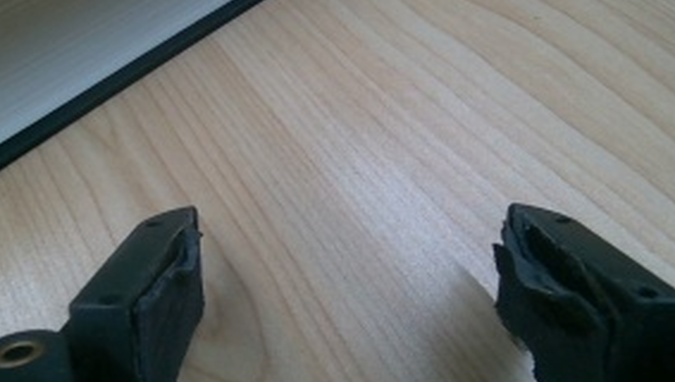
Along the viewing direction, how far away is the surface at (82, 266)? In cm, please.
10.8 centimeters
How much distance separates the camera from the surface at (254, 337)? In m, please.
0.103 meters
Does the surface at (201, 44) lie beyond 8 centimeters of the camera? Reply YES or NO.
YES
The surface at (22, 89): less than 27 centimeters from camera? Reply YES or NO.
YES
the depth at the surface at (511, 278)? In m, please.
0.085 meters
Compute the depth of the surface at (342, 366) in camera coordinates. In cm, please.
10.1 centimeters
